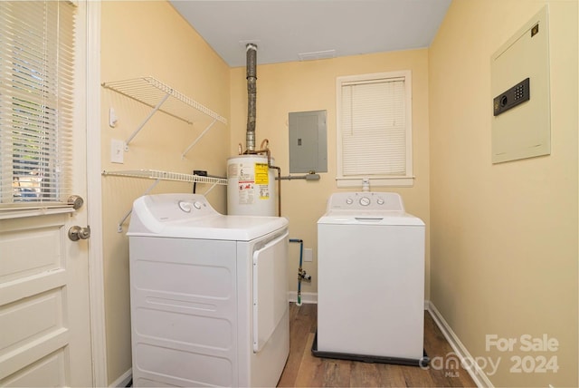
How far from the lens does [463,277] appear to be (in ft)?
5.24

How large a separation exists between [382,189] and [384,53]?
4.34ft

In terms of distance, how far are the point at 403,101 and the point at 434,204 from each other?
1009mm

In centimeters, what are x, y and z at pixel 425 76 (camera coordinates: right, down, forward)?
(129, -111, 234)

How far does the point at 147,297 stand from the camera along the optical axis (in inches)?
46.9

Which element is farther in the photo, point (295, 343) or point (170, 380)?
point (295, 343)

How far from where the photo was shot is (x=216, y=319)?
1093 mm

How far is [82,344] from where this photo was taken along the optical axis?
1.17 m

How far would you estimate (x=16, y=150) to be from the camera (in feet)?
3.07

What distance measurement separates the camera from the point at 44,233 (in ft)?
3.41

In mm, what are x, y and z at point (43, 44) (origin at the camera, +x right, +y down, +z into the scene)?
(-1018, -617, 1028)

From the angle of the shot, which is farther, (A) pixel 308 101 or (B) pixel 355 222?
(A) pixel 308 101

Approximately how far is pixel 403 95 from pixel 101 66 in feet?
7.70

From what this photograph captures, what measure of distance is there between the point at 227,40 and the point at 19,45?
1.59m

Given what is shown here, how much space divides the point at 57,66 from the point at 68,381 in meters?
1.39

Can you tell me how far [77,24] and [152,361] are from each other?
5.38 feet

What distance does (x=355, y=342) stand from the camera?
160cm

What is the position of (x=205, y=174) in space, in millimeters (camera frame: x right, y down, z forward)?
(-703, -163, 2084)

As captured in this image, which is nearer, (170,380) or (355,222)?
(170,380)

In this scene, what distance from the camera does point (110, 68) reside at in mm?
1316

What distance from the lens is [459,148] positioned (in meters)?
1.67

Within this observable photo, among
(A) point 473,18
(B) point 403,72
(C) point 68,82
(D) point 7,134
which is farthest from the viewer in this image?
(B) point 403,72

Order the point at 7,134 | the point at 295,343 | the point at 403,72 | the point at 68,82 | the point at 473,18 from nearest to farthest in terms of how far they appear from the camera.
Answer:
the point at 7,134, the point at 68,82, the point at 473,18, the point at 295,343, the point at 403,72
